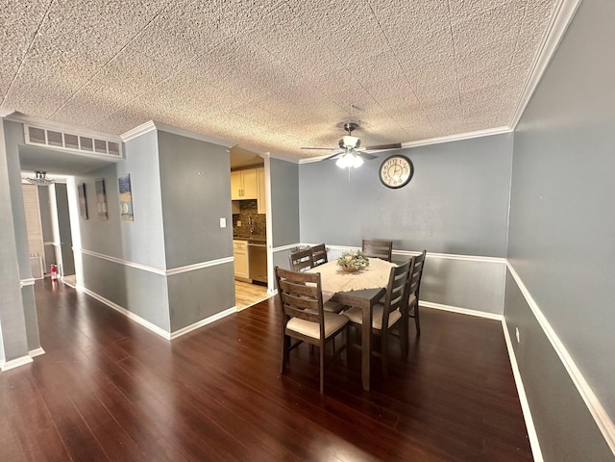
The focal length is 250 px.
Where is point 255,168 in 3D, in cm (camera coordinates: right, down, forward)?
(-102, -121, 492)

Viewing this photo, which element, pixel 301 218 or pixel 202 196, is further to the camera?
pixel 301 218

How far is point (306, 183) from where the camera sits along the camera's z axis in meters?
4.75

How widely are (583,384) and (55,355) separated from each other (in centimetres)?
403

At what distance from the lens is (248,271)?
16.5 ft

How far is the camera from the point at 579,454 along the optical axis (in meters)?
0.95

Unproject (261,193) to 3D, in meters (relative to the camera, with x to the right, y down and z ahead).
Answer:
(-0.86, -0.70, 4.76)

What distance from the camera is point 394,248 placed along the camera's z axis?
385 cm

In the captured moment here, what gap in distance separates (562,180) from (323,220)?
3.48 meters

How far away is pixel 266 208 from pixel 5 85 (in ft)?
9.83

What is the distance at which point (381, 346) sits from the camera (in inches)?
83.8

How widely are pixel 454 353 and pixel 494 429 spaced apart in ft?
2.90

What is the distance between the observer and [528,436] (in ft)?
5.16

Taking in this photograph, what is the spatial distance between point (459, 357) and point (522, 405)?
0.62m

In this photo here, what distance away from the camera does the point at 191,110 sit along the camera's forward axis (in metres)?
2.37

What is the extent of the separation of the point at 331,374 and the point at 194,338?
165 centimetres

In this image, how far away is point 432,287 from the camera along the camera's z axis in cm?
360

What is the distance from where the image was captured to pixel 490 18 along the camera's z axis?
127 centimetres

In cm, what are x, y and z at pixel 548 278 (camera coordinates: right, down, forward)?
(131, 26, 138)

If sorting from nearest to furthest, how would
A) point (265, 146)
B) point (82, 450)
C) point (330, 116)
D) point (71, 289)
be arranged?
point (82, 450) → point (330, 116) → point (265, 146) → point (71, 289)

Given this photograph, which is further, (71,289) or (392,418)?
(71,289)

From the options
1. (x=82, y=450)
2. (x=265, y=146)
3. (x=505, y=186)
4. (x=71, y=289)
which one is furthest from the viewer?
(x=71, y=289)

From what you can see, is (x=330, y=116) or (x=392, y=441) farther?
(x=330, y=116)
